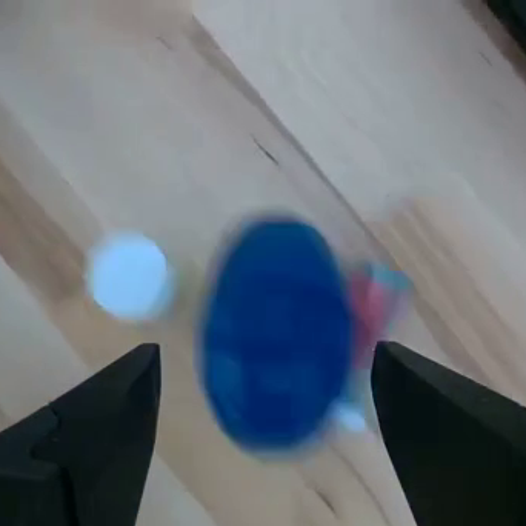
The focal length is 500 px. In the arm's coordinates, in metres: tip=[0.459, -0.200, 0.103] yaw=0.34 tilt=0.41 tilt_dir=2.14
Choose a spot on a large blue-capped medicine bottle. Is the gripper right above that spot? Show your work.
Large blue-capped medicine bottle: at (279, 336)
Where the gripper would land: (270, 359)
Offset right in the picture ~ 0.002 m
Offset up in the picture ~ 0.006 m
Picture right, in the arm's axes = (cos(yaw), sin(yaw)) = (cos(0.34), sin(0.34)) = (0.943, 0.333)
Picture up, in the arm's axes = (-sin(yaw), cos(yaw)) = (-0.333, 0.943)
Move = offset right * picture right + offset up * picture up = 0.002 * (0.943, 0.333) + 0.006 * (-0.333, 0.943) = (0.000, 0.006) m
New position = tip + move = (0.459, -0.200) + (0.000, 0.006) = (0.459, -0.194) m
Distance to move = sqrt(0.000**2 + 0.006**2) = 0.006 m
Lined up (within 0.02 m)? 0.006 < 0.02, so yes
